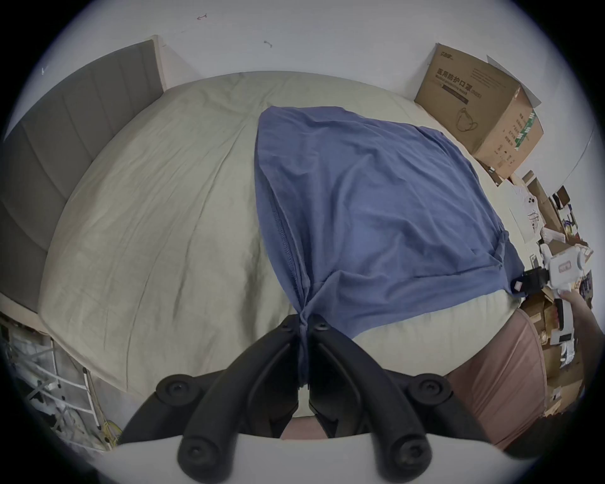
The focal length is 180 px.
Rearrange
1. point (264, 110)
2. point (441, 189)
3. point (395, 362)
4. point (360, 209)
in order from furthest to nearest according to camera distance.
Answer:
point (264, 110), point (441, 189), point (360, 209), point (395, 362)

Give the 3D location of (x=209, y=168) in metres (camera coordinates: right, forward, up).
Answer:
(-0.144, 0.238, 0.114)

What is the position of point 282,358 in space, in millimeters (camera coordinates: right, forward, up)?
(-9, 69, -52)

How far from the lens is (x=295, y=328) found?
8.9 centimetres

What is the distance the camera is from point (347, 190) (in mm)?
234

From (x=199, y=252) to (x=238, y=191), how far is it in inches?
3.72

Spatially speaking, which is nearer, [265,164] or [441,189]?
[265,164]

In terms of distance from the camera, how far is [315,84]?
1.690 feet

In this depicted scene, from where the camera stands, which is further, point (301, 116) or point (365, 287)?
point (301, 116)

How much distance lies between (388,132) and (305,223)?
1.080 feet

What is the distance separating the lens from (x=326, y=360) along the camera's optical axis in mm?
70

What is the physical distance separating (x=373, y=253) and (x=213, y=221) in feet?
0.64

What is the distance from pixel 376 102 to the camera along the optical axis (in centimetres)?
49.9

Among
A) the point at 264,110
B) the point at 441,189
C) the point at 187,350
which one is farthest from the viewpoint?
the point at 264,110

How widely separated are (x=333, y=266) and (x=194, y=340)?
16.4cm

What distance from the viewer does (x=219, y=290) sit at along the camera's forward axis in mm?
166

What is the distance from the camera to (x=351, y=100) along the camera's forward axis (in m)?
0.45

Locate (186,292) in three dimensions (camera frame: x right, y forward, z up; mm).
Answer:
(-123, 159, -52)

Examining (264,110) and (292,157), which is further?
(264,110)

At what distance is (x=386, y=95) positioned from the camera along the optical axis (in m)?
0.62

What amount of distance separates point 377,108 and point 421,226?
49.6cm

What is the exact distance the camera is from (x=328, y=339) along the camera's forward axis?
7.7 centimetres

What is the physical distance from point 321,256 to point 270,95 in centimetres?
50.4
